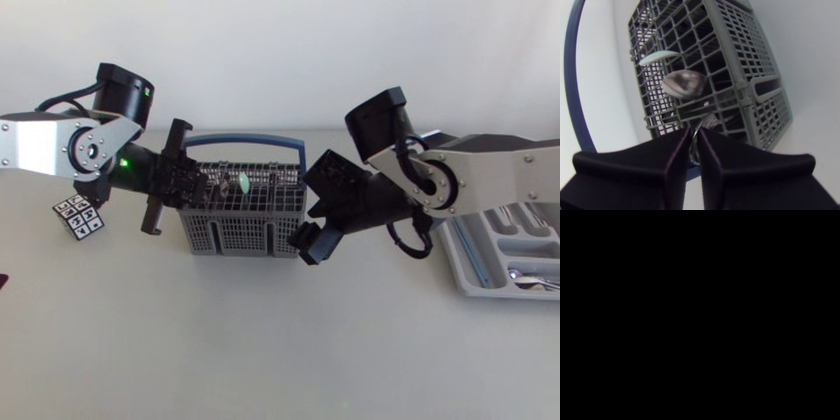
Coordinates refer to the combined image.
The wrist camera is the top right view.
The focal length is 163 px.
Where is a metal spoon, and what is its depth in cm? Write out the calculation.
Position in the image: (684, 82)
Edges: (679, 97), (686, 70)
Span in pixels = √((686 - 679)² + (97 - 70)²) = 28 px
Actual span ≈ 2.2 cm
Depth = focal length × actual span / span in pixels = 163 × 2.2 / 28 = 12.8 cm
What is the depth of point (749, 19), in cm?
17.4
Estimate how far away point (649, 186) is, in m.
0.039
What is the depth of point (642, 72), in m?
0.206
